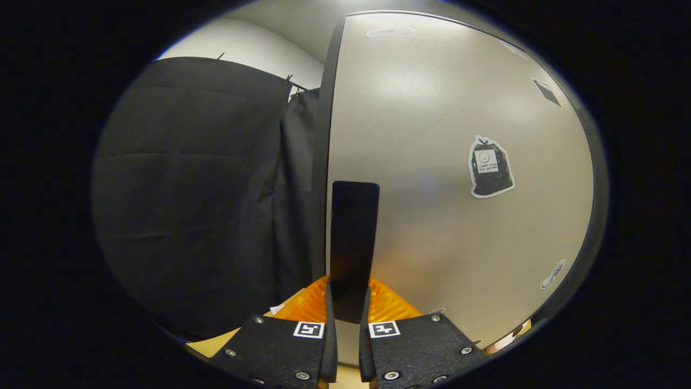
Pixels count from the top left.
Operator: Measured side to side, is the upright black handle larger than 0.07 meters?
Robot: no
